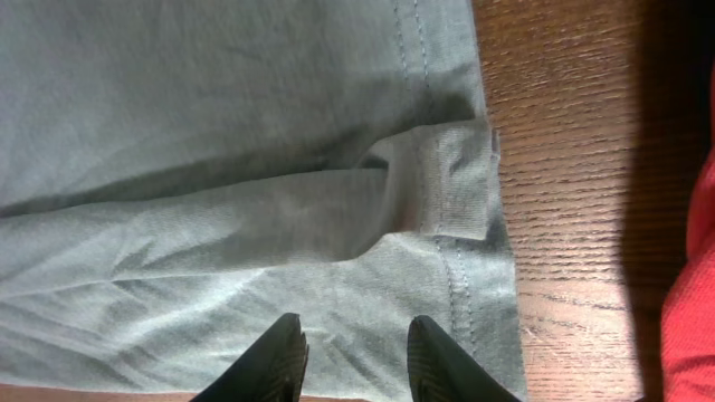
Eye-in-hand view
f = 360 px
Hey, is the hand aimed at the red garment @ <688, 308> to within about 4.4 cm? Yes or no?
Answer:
No.
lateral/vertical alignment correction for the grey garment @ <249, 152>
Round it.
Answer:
4 cm left; 3 cm up.
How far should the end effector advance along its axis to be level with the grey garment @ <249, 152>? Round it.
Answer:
Approximately 5 cm.
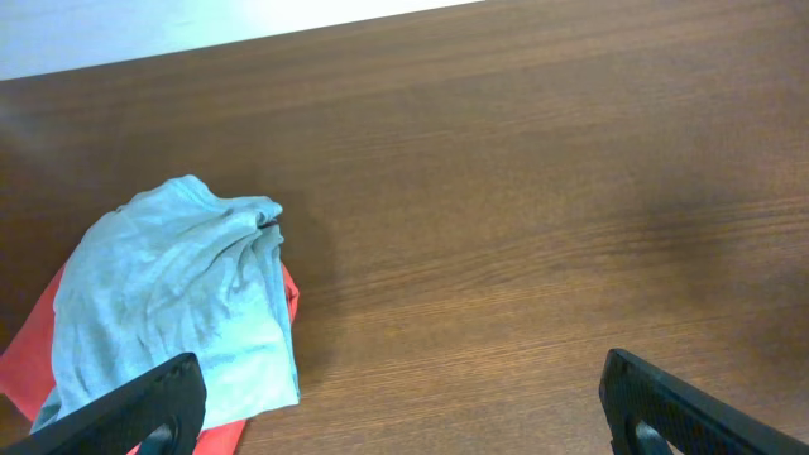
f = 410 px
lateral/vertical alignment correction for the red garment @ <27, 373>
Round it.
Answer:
30 cm left; 17 cm down.
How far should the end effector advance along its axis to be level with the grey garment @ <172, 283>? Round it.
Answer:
Approximately 18 cm.
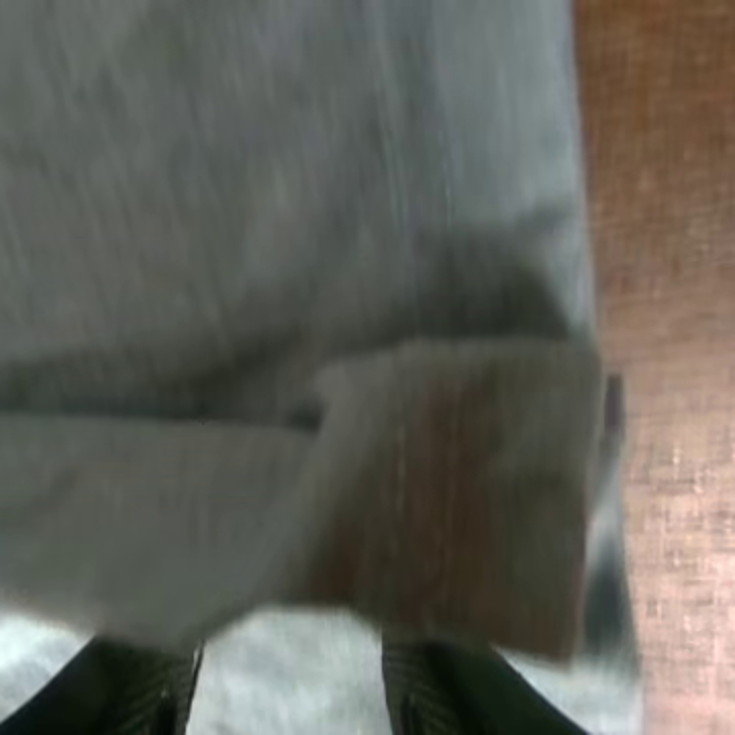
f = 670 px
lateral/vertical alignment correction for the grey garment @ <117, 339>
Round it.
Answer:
2 cm left; 3 cm up.
